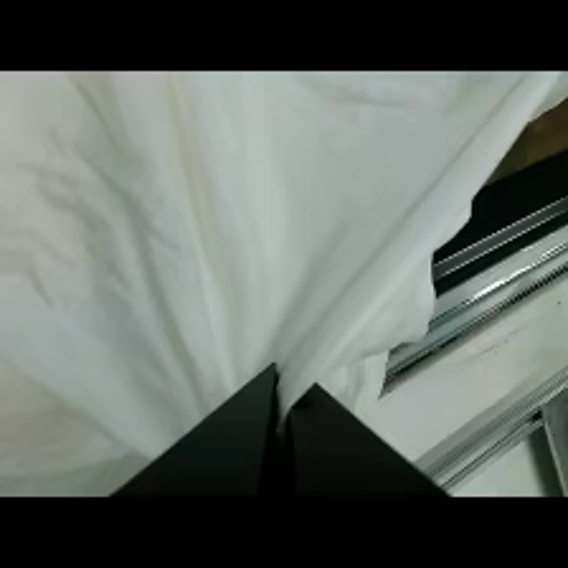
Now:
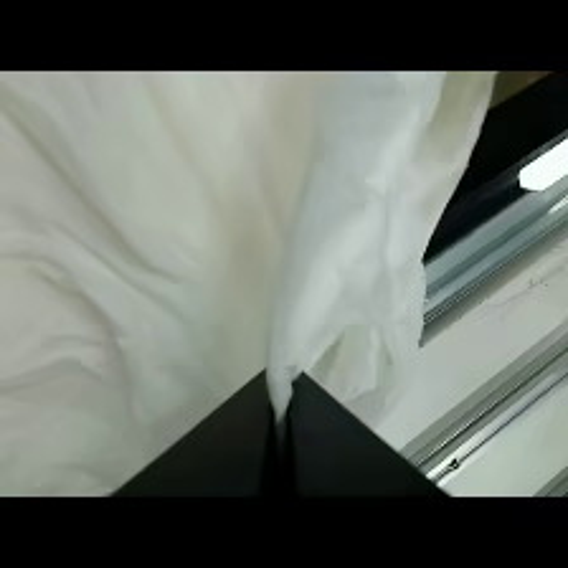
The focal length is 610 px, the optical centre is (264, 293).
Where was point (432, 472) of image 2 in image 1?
hidden
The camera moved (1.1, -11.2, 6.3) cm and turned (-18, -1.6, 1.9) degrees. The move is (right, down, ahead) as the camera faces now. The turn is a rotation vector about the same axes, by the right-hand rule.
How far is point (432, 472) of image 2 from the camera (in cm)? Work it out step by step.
Match in image 1: hidden, so can't triangulate
Estimated depth ~ 42.6 cm
